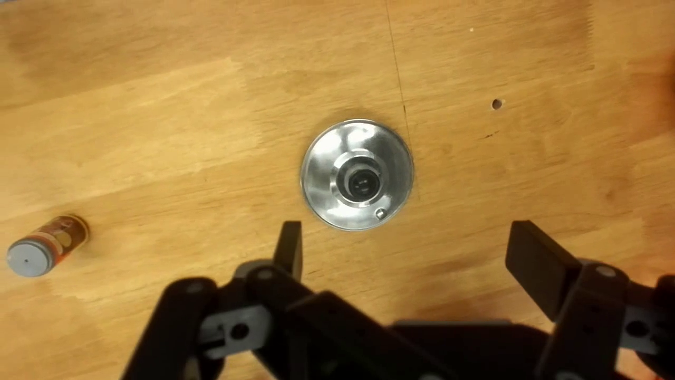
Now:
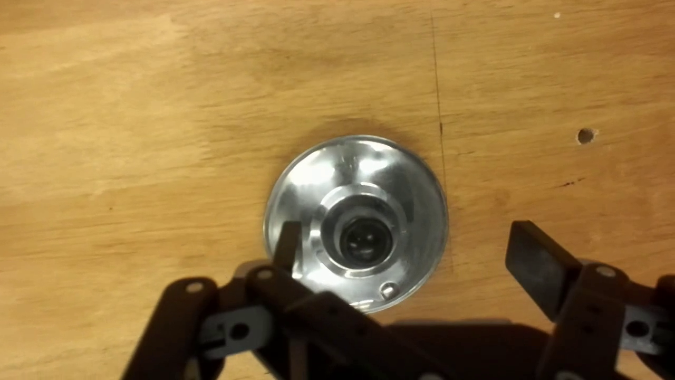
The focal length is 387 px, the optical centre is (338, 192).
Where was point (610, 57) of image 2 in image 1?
[508, 52]
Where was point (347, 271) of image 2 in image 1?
[354, 203]
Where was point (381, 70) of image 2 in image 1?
[363, 76]
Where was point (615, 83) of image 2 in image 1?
[512, 68]
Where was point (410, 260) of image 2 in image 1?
[392, 194]
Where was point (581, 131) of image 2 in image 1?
[493, 101]
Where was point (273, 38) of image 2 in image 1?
[295, 64]
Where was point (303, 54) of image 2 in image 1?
[314, 72]
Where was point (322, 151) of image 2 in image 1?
[332, 132]
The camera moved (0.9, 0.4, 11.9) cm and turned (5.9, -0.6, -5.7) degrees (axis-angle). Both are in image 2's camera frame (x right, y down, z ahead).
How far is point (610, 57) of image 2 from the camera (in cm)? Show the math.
In image 1: (508, 52)
Lens distortion: small
Without the rotation = (508, 52) rotated by (-5.9, 0.6, 5.7) degrees = (519, 112)
Parallax in x = 519 - 610 = -91 px
Pixels from centre = 519 - 338 = 181 px
Depth = (focal length · move right - pixels from centre · move ahead) / parallax = (387 · 0.9 - 181 · 11.9) / (-91) = (348.3 - 2153.9) / (-91) = -1805.6 / (-91) = 19.8 cm
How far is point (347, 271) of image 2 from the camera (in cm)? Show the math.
In image 1: (354, 203)
Lens distortion: small
Without the rotation = (354, 203) rotated by (-5.9, 0.6, 5.7) degrees = (355, 245)
Parallax in y = 245 - 271 = -26 px
Pixels from centre = 245 - 192 = 53 px
Depth = (focal length · move down - pixels from centre · move ahead) / parallax = (387 · 0.4 - 53 · 11.9) / (-26) = (154.8 - 630.7) / (-26) = -475.9 / (-26) = 18.3 cm
